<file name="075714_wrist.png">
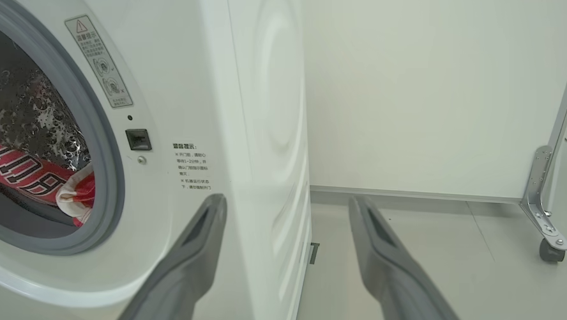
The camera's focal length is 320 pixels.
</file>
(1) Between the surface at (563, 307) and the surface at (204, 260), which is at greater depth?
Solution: surface at (563, 307)
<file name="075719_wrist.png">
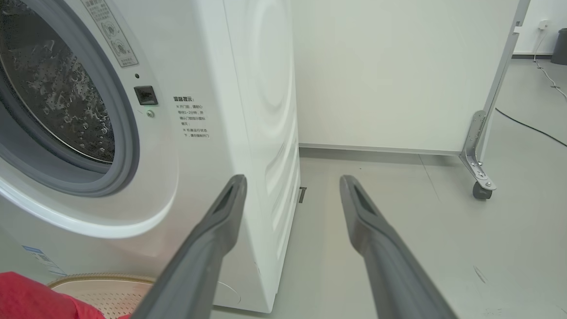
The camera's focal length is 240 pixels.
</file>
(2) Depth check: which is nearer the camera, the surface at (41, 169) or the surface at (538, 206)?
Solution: surface at (41, 169)
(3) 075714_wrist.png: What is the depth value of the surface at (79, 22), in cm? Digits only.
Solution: 25.3
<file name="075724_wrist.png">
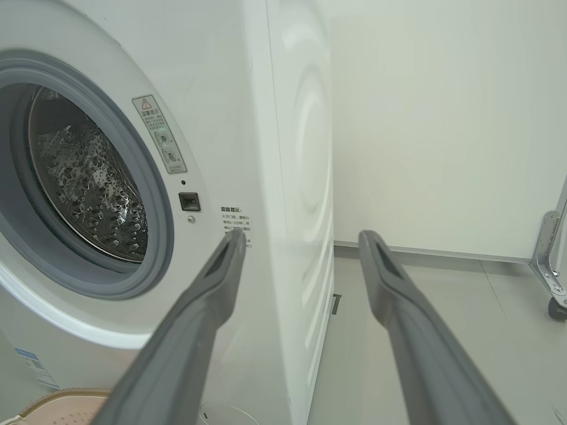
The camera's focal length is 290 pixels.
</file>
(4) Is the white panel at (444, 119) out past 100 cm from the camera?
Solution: No
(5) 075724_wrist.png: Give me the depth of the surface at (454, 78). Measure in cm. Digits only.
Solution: 68.7
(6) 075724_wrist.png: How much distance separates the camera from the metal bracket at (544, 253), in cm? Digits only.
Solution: 75.5
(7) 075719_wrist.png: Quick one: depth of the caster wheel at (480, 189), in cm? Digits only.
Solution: 68.7
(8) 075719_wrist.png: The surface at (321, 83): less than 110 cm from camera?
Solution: Yes
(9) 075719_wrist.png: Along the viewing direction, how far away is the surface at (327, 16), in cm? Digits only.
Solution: 70.0
